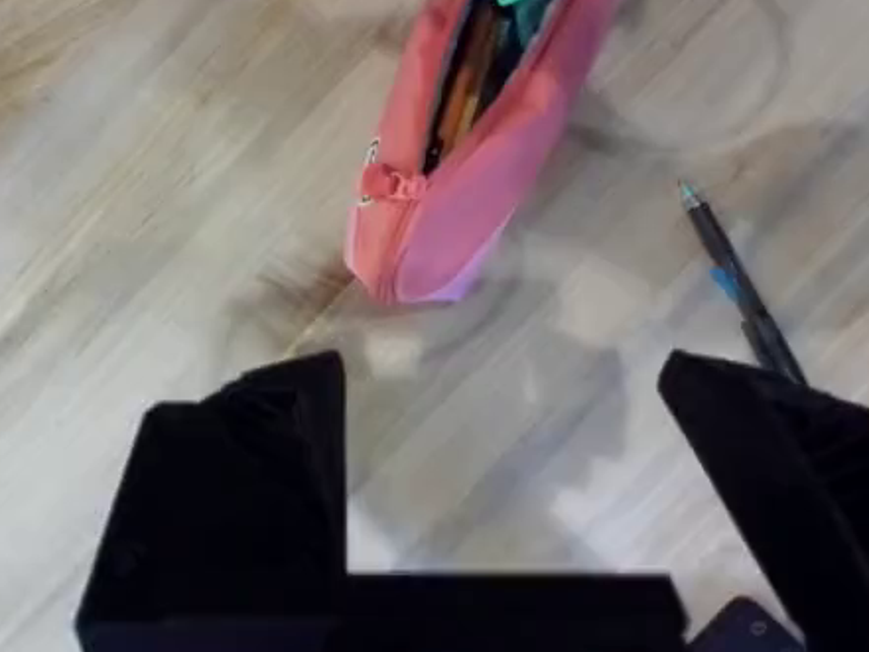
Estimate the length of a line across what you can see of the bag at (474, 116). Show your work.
True size ≈ 8.6 cm
Opposite edges: (394, 80), (548, 151)
Size in pixels = √((548 - 394)² + (151 - 80)²) = 170 px
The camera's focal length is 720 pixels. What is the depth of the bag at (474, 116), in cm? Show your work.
Depth = focal length · true size / size in pixels = 720 · 8.6 / 170 = 36.4 cm
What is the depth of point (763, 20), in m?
0.428
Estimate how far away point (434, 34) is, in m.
0.366
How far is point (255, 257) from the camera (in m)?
0.443
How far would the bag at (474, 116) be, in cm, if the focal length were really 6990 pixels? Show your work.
Depth = focal length · true size / size in pixels = 6990 · 8.6 / 170 = 353.6 cm
